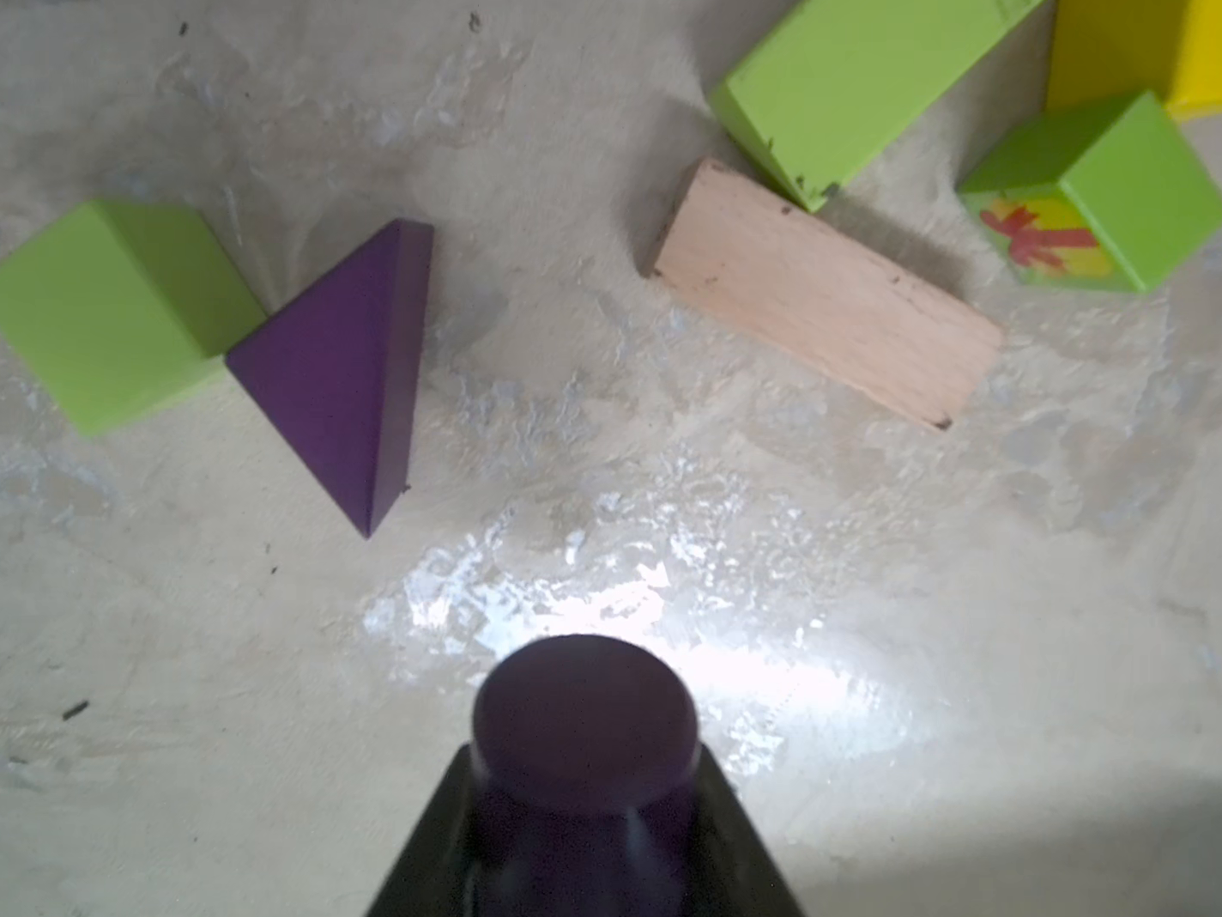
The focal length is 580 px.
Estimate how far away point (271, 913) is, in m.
0.180
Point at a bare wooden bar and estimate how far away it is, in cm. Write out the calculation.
Location: (822, 297)
Endpoints: (673, 217), (975, 389)
Size in pixels = √((975 - 673)² + (389 - 217)²) = 348 px
Actual size ≈ 7.4 cm
Distance from the camera = focal length × actual size / size in pixels = 580 × 7.4 / 348 = 12.3 cm
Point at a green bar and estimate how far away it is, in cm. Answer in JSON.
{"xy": [884, 56], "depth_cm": 10.4}
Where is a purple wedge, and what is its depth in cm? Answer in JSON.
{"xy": [347, 369], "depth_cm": 10.5}
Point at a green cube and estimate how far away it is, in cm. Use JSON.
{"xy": [110, 315], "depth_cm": 10.1}
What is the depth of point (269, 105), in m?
0.119
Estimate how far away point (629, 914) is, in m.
0.067
